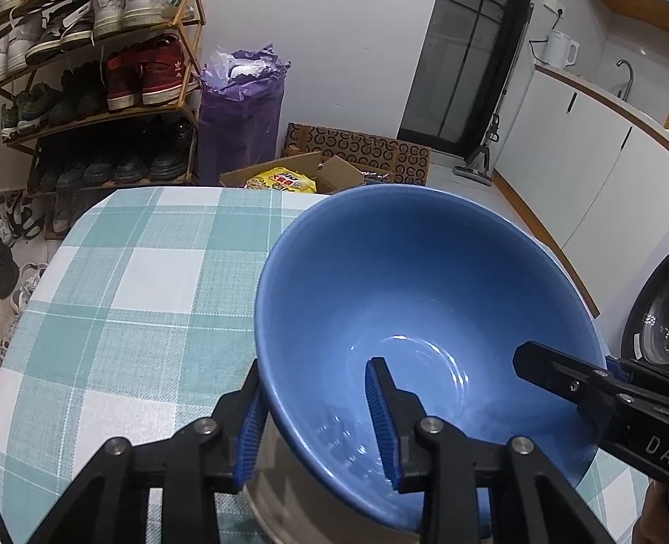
Calculate the distance from the point at (355, 116) to the blue bowl seen at (424, 335). Use centimeters. Round it. Leave out the unit.

91

Given the point at (353, 287) and the point at (58, 287), return the one closer to the camera.

point at (353, 287)

I'm trying to tell which is farther from the camera, the point at (355, 116) or the blue bowl seen at (424, 335).

point at (355, 116)

Depth reading at the point at (505, 291) in centimeters? Round it. Leave out the unit.

17

Tell me the distance from the camera to the point at (285, 124). Use centimeters. Round it. Leave out the unit.

90

